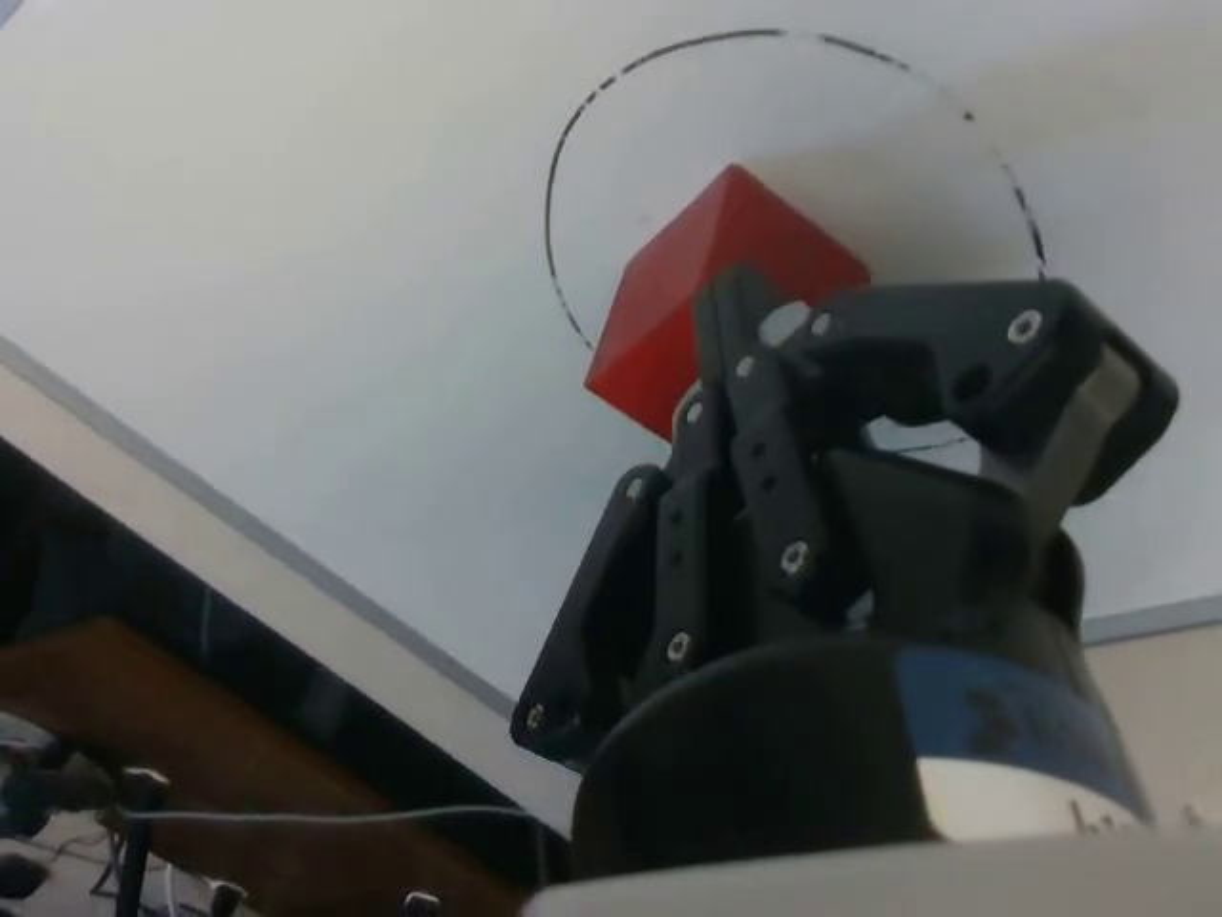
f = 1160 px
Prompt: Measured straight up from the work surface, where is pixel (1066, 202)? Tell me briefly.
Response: Pixel (1066, 202) is 0.00 m above the work surface.

